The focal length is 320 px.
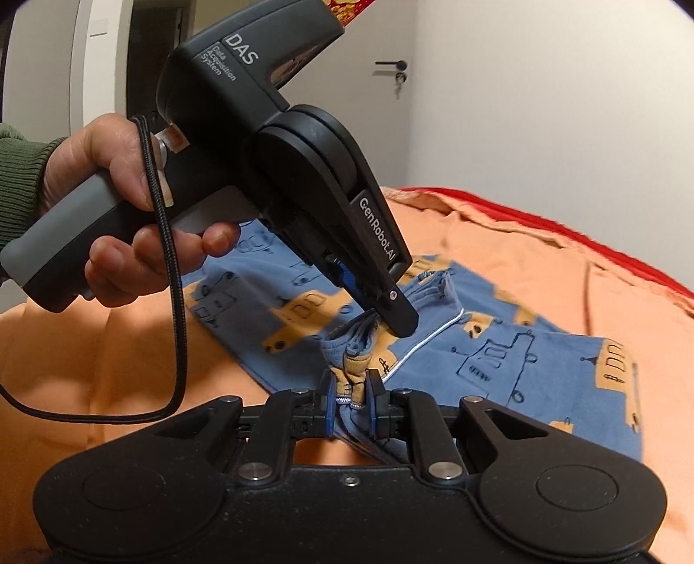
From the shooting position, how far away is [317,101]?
1484mm

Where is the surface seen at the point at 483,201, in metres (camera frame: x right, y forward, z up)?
(0.277, 0.631, 0.207)

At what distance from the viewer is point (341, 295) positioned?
0.29 meters

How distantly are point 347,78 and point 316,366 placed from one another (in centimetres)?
165.5

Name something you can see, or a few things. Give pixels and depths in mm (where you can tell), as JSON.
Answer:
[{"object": "black cable", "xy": [178, 322]}, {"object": "handle", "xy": [398, 64], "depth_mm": 1285}]

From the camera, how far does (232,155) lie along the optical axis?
12.4 centimetres

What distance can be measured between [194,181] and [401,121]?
1585 millimetres

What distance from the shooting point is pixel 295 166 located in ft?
0.36

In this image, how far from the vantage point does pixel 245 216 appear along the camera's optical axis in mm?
154

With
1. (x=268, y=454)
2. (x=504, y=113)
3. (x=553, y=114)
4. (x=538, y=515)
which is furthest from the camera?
(x=504, y=113)

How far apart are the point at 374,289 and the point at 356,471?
108 mm

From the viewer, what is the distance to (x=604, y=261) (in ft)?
1.28

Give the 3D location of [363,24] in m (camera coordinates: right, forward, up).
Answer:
(0.050, 1.215, 1.396)

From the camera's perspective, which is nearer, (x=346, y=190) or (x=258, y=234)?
(x=346, y=190)

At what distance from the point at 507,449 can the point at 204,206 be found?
15.2cm

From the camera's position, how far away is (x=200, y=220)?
0.14 metres

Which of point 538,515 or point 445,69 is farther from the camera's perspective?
point 445,69

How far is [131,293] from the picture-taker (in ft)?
0.43
